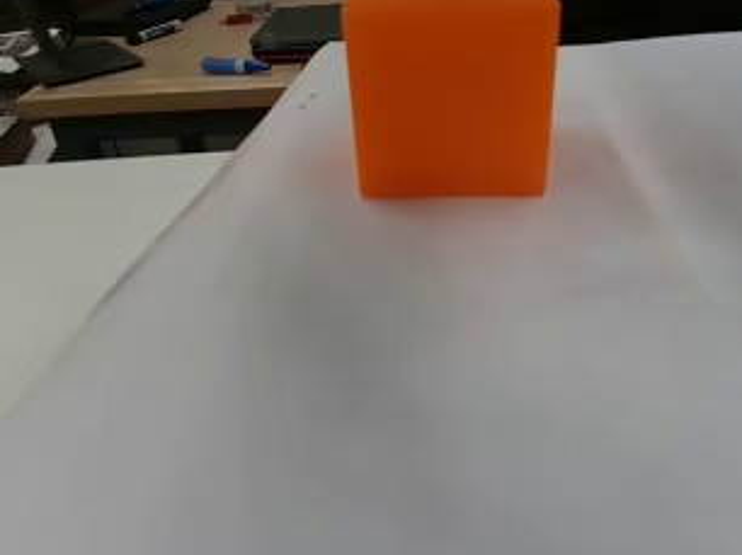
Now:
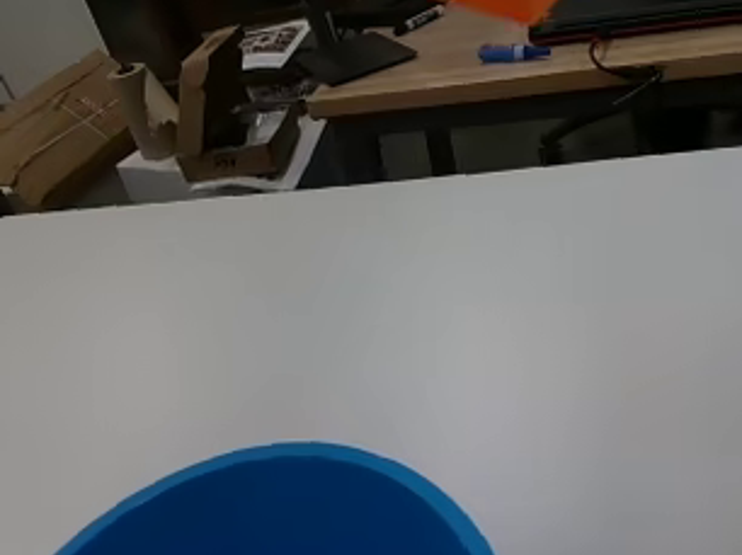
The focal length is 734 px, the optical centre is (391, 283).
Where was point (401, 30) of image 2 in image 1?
[134, 40]
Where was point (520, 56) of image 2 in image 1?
[241, 70]
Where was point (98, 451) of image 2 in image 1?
out of view
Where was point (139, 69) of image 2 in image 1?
out of view
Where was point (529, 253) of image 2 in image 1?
[138, 229]
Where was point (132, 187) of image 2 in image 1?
out of view
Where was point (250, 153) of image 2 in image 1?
out of view
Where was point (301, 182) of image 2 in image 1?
hidden
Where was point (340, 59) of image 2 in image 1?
[62, 62]
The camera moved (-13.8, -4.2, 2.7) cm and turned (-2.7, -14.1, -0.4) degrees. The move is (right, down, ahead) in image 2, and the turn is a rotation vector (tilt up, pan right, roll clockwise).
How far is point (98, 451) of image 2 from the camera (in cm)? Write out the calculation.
Match in image 1: out of view, so can't triangulate
Depth ≈ 43.3 cm
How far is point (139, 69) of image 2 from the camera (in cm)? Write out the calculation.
Match in image 1: out of view, so can't triangulate
Depth ≈ 149.1 cm
